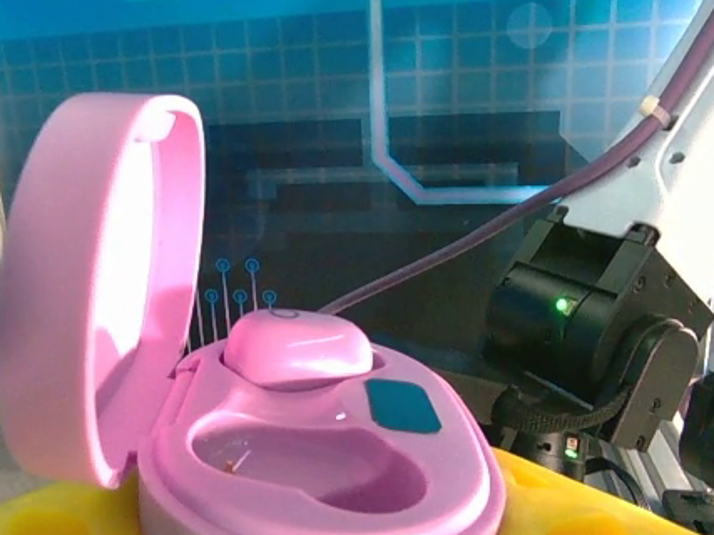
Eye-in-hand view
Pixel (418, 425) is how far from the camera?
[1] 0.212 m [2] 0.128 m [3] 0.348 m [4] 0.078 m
4
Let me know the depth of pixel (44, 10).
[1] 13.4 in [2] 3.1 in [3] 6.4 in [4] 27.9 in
4
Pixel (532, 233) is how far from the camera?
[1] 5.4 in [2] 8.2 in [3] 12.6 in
3
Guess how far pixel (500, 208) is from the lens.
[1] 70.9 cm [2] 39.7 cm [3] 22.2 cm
1
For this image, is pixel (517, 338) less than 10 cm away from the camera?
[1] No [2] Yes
1
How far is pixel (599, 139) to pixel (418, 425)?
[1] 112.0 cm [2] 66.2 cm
2
